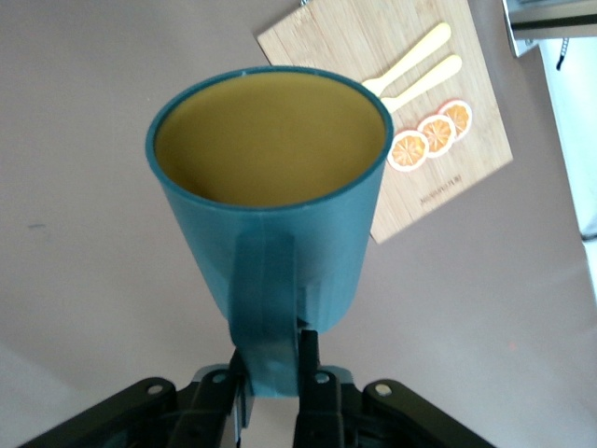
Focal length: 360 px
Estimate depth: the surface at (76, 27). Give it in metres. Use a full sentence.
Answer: The surface at (76, 27) appears at a camera distance of 0.377 metres.
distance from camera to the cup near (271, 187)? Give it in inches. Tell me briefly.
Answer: The depth of the cup near (271, 187) is 6.8 inches.
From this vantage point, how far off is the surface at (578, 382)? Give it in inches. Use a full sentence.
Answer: The surface at (578, 382) appears at a camera distance of 34.1 inches.
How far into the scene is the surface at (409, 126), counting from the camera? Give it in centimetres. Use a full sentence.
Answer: The distance between the lens and the surface at (409, 126) is 48.3 centimetres.
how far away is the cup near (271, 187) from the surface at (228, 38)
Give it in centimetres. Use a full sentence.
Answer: The actual distance between the surface at (228, 38) and the cup near (271, 187) is close to 31.5 centimetres.
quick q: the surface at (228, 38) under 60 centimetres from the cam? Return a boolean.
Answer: True
